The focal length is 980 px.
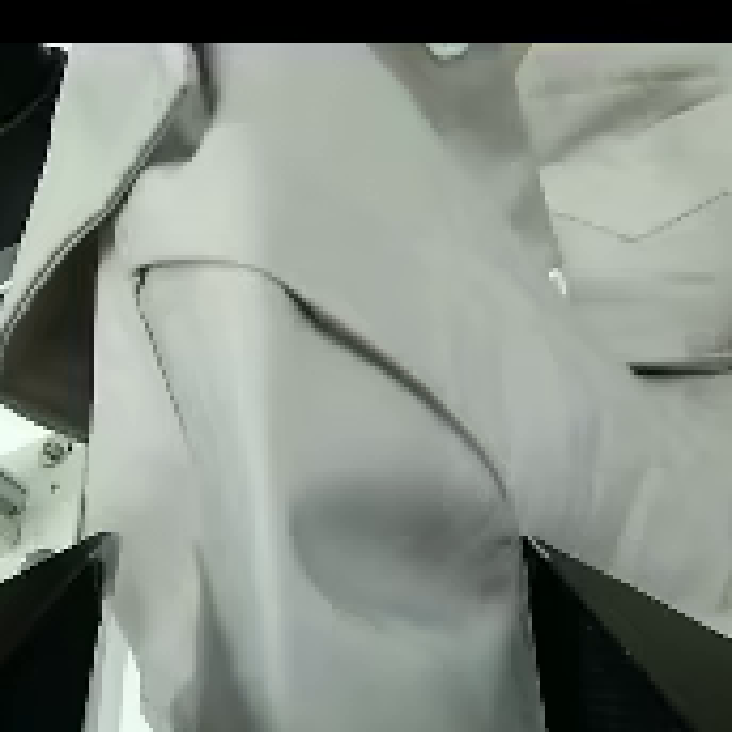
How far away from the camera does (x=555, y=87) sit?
20.94 inches

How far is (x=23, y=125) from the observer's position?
0.655 m

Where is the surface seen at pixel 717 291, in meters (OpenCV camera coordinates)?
(0.137, -0.029, 0.396)

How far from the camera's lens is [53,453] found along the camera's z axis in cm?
52.0

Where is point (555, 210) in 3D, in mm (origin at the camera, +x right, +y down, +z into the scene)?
(88, -72, 468)

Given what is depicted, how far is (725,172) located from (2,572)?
0.384 metres

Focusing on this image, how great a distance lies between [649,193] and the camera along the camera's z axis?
1.469 ft

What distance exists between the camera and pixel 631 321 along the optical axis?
1.331ft

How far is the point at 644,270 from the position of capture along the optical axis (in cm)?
41.9

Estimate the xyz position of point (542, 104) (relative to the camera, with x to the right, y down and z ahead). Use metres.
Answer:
(0.091, -0.135, 0.529)

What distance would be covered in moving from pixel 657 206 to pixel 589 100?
0.331 ft

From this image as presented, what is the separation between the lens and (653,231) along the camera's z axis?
1.413 feet

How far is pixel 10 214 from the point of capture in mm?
687

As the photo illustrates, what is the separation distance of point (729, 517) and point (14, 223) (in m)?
0.543

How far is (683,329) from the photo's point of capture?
15.48 inches
